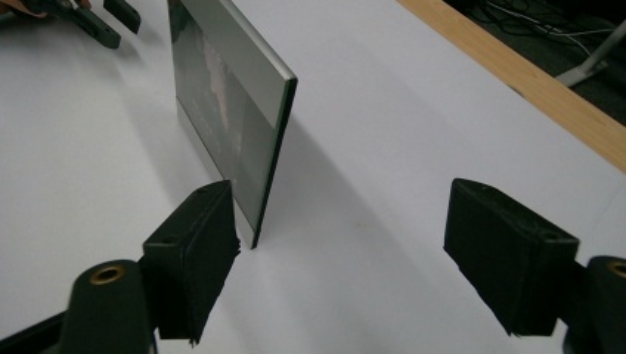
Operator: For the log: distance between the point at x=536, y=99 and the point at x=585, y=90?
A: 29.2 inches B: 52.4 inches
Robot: B: 52.4 inches
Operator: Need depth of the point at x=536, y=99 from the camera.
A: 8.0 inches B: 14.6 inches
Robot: B: 14.6 inches
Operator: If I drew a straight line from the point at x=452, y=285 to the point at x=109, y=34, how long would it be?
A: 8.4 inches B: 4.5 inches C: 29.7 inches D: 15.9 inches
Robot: D: 15.9 inches
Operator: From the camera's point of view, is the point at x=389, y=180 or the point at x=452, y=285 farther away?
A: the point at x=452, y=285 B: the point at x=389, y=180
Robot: B: the point at x=389, y=180
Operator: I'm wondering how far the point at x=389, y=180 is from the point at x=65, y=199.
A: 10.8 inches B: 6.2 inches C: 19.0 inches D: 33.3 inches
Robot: A: 10.8 inches
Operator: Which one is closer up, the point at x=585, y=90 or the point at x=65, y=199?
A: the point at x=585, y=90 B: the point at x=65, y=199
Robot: B: the point at x=65, y=199
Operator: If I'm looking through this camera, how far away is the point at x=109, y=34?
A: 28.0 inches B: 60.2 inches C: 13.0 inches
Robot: C: 13.0 inches
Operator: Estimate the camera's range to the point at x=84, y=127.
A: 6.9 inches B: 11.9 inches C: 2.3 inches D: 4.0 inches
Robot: B: 11.9 inches
